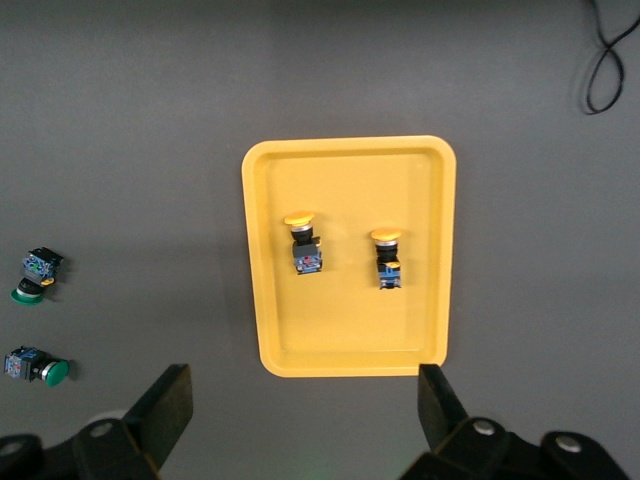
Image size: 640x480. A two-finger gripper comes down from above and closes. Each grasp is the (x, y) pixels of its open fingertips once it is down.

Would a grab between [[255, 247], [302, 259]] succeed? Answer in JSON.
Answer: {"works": false, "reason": "finger_hits_object"}

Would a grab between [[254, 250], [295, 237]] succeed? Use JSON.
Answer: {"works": false, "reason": "finger_hits_object"}

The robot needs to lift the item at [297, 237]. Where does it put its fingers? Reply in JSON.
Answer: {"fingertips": [[287, 244], [326, 236]]}

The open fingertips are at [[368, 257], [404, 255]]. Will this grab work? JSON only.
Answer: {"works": true}

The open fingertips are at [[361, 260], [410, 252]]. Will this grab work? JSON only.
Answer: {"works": true}

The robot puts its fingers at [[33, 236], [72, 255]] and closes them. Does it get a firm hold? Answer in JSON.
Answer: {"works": false, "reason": "slips"}

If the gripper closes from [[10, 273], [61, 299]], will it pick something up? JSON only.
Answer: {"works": true}

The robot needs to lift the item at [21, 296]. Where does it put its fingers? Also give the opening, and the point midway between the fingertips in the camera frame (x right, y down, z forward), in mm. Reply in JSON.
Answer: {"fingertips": [[21, 272], [61, 291]], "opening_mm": 63, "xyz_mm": [-414, 60, 565]}

